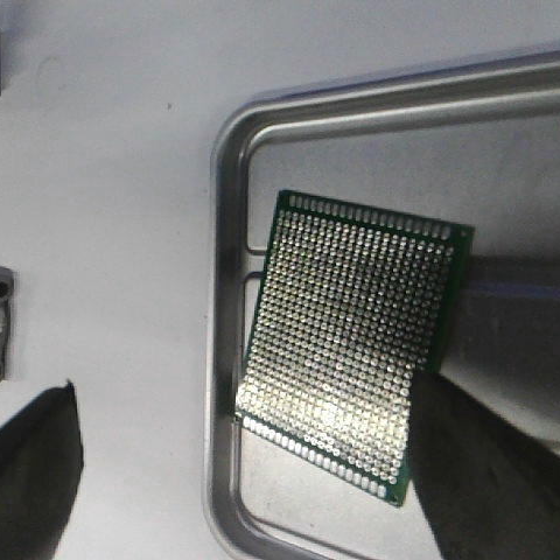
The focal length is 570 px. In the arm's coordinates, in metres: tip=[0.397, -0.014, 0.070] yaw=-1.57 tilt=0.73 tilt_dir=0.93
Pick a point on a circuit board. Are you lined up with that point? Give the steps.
Circuit board: at (361, 280)
Going straight down, the gripper lands at: (369, 383)
Gap right in the image: about -0.001 m
Gap up in the image: about 0.030 m
Image right, in the arm's axes = (cos(yaw), sin(yaw)) = (cos(-1.57), sin(-1.57)) = (0.001, -1.000)
Image up, in the arm's axes = (-sin(yaw), cos(yaw)) = (1.000, 0.001)
Move = gap right * image right + gap up * image up = -0.001 * (0.001, -1.000) + 0.030 * (1.000, 0.001) = (0.030, 0.001) m
Goal = tip + move = (0.397, -0.014) + (0.030, 0.001) = (0.427, -0.013) m
Distance to move = sqrt(0.030^2 + 0.001^2) = 0.030 m
Lined up (within 0.02 m)? 0.030 >= 0.02, so no
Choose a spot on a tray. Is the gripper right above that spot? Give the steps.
Tray: at (494, 146)
Going straight down, the gripper lands at: (369, 383)
Gap right in the image: about 0.036 m
Gap up in the image: about 0.063 m
Image right, in the arm's axes = (cos(yaw), sin(yaw)) = (cos(-1.57), sin(-1.57)) = (0.001, -1.000)
Image up, in the arm's axes = (-sin(yaw), cos(yaw)) = (1.000, 0.001)
Move = gap right * image right + gap up * image up = 0.036 * (0.001, -1.000) + 0.063 * (1.000, 0.001) = (0.063, -0.036) m
Goal = tip + move = (0.397, -0.014) + (0.063, -0.036) = (0.460, -0.050) m
Distance to move = sqrt(0.063^2 + (-0.036)^2) = 0.073 m
Lined up (within 0.02 m)? 0.073 >= 0.02, so no
